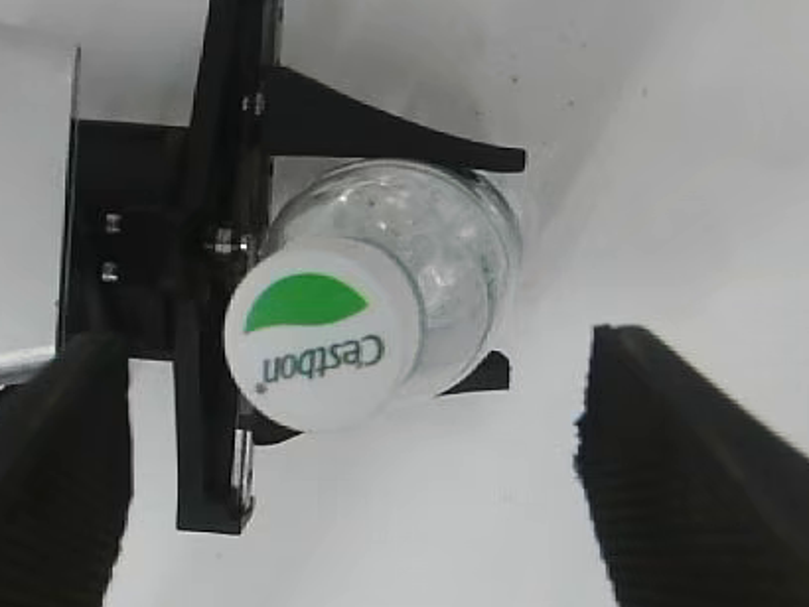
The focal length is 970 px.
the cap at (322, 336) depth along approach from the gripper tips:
3.1 cm
